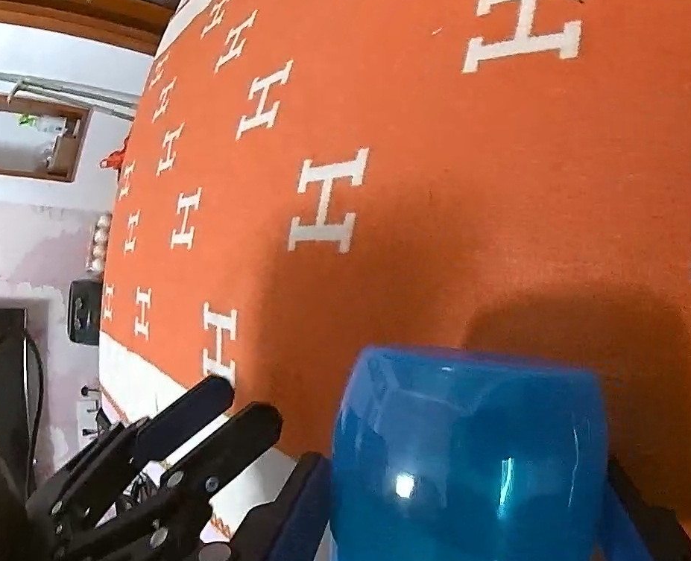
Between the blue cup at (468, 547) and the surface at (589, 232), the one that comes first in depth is the blue cup at (468, 547).
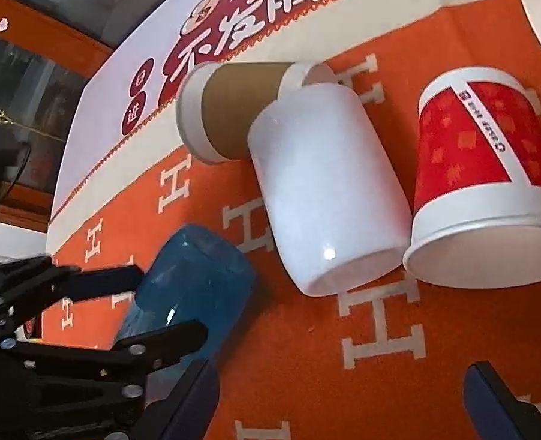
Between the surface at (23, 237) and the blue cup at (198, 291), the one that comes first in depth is the blue cup at (198, 291).
